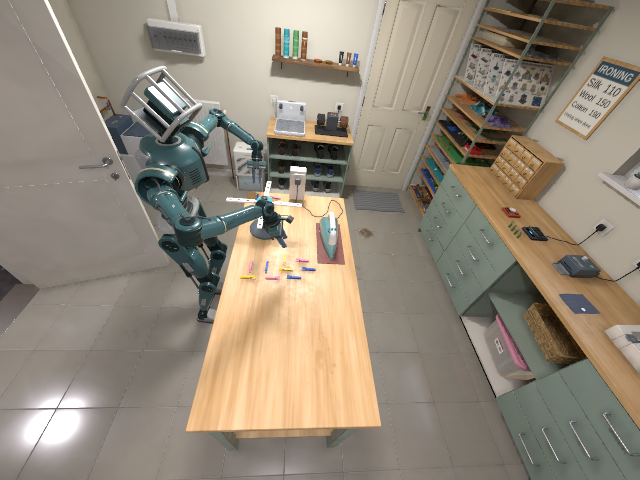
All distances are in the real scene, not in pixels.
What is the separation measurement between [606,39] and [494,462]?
2788mm

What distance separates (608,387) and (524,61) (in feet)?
7.198

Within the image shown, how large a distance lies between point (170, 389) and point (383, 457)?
4.492ft

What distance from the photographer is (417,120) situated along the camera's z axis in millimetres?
2908

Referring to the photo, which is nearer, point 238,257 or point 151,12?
point 238,257

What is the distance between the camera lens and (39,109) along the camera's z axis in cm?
127.0

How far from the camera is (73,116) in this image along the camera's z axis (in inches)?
52.59

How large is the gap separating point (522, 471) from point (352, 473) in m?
1.047

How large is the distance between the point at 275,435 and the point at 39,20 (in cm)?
219.8

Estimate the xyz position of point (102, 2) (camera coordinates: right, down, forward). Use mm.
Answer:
(-1774, -1937, 2121)

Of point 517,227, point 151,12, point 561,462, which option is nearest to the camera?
point 561,462

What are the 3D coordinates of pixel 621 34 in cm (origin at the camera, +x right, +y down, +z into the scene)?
(187.8, -128.0, 162.0)

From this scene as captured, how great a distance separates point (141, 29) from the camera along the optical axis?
2.252 metres

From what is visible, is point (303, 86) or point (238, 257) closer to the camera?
point (238, 257)

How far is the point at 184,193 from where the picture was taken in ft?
3.564

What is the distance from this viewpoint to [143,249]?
205.9 cm

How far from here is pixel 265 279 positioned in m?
1.282

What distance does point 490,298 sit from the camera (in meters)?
1.889

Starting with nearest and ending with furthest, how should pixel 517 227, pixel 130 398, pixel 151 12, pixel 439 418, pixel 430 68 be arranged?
pixel 130 398
pixel 439 418
pixel 517 227
pixel 151 12
pixel 430 68

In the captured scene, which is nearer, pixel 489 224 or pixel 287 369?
pixel 287 369

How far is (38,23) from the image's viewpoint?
1084mm

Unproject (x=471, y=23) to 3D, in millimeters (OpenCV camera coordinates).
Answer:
(1340, -1915, 2300)

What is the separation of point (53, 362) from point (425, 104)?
379.2 centimetres
